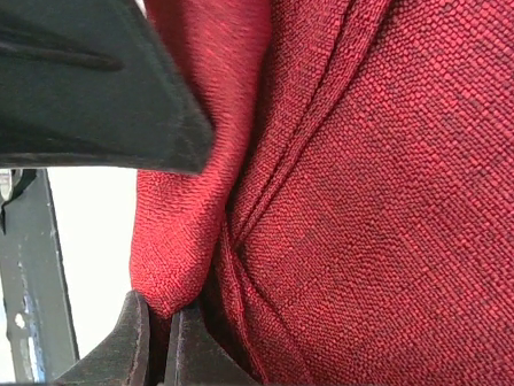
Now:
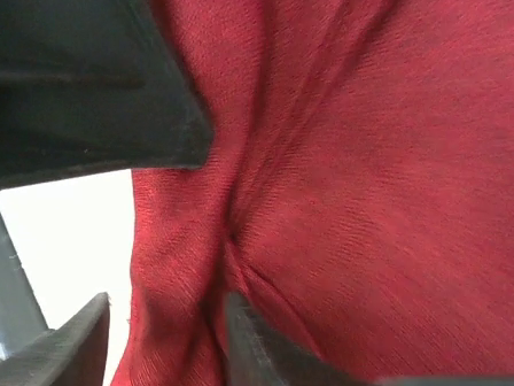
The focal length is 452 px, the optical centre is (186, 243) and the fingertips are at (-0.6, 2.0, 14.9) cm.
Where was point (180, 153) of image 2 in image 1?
[172, 154]
